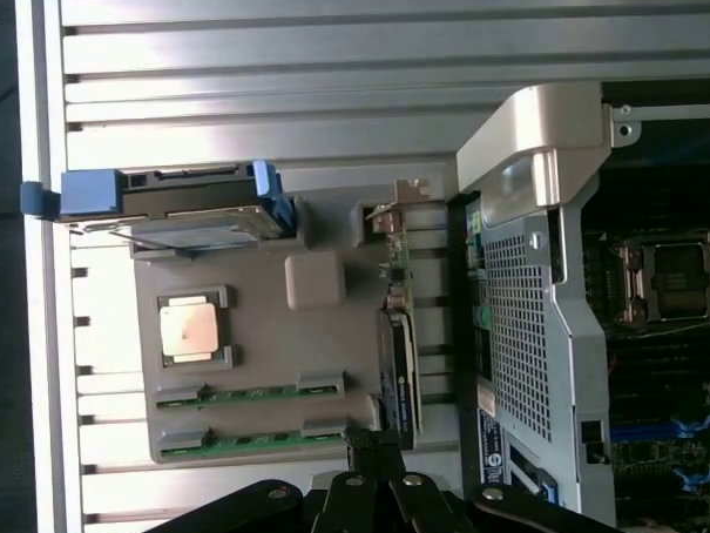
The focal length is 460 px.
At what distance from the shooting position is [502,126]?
240 millimetres

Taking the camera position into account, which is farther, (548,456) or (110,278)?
(110,278)

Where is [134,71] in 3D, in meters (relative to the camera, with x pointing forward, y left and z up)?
(0.381, 0.183, 0.162)

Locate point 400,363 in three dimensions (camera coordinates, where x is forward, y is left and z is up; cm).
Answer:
(29.7, -2.9, -6.2)

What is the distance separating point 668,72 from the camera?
15.54 inches

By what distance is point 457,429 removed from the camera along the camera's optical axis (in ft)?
1.231

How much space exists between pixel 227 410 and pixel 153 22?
0.325 metres

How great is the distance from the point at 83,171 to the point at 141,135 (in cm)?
17.9

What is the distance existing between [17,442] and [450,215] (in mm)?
1344

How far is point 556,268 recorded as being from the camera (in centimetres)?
23.1

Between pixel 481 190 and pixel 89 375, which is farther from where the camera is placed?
pixel 89 375

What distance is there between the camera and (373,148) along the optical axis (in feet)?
1.260

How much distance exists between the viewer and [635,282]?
1.192ft

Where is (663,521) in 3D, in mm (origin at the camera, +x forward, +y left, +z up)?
(360, -244, -202)

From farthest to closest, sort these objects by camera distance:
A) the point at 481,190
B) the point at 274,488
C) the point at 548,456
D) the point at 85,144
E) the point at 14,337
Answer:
the point at 14,337 > the point at 85,144 > the point at 481,190 > the point at 548,456 > the point at 274,488

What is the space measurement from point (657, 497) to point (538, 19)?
40.2 centimetres

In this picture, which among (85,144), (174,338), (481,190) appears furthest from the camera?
(85,144)

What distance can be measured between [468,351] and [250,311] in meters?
0.176

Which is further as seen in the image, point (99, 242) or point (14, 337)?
point (14, 337)

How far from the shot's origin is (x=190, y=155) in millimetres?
378

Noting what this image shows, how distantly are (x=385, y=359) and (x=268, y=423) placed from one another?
117 millimetres

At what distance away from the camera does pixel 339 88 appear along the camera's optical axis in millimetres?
385

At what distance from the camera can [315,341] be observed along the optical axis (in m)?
0.368
